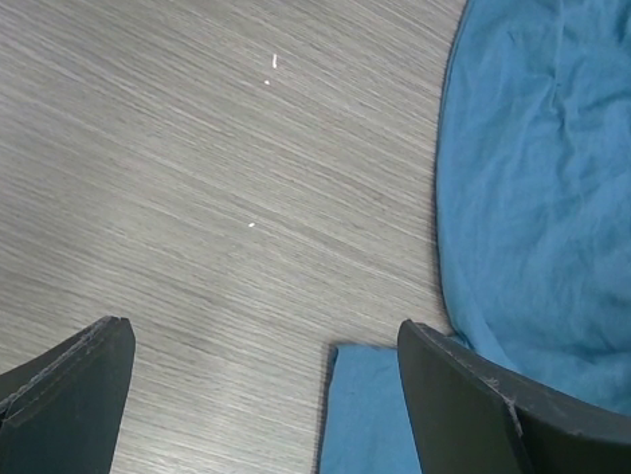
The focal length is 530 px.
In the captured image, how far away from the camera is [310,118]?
0.375 meters

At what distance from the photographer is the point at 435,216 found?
398 mm

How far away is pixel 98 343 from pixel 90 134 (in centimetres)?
23.5

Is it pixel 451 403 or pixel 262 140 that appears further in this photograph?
pixel 262 140

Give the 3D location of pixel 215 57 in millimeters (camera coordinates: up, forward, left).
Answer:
(121, 356, 67)

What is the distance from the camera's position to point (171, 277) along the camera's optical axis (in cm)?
31.9

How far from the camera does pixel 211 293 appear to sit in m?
0.327

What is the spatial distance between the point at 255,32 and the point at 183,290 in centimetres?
18.6

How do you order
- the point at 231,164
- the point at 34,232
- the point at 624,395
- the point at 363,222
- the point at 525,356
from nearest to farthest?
the point at 34,232
the point at 231,164
the point at 363,222
the point at 525,356
the point at 624,395

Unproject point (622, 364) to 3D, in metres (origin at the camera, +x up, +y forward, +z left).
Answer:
(-0.103, 0.436, -0.247)

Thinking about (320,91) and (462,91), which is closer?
(320,91)

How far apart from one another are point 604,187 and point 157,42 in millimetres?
378

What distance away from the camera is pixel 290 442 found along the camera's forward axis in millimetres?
329

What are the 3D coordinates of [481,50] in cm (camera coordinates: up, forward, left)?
(14.9, 43.9, -13.2)

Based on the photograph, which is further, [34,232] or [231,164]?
[231,164]

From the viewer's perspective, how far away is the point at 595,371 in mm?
425

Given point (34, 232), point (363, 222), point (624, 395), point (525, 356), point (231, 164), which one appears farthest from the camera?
point (624, 395)

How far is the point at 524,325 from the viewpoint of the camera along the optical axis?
407 millimetres

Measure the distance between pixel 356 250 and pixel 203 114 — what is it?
5.41 inches

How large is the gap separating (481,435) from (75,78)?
0.316 metres

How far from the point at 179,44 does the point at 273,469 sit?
0.281 meters

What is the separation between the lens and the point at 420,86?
1.360 feet

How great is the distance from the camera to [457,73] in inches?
16.85
